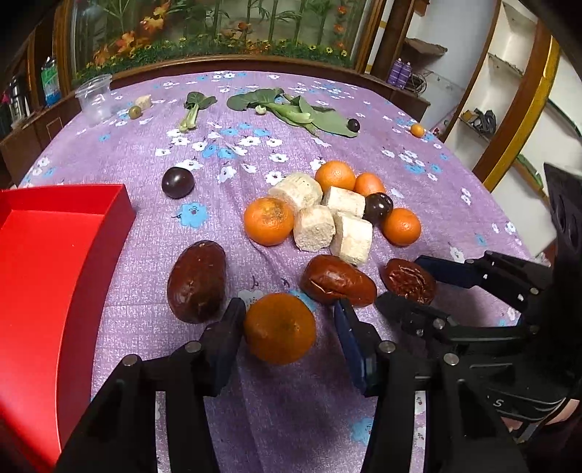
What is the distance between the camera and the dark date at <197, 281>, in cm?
Its depth is about 10 cm.
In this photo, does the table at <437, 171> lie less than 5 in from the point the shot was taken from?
No.
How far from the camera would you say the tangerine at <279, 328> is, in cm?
The depth is 10 cm.
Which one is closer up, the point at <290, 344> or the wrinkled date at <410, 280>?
The nearer one is the point at <290, 344>.
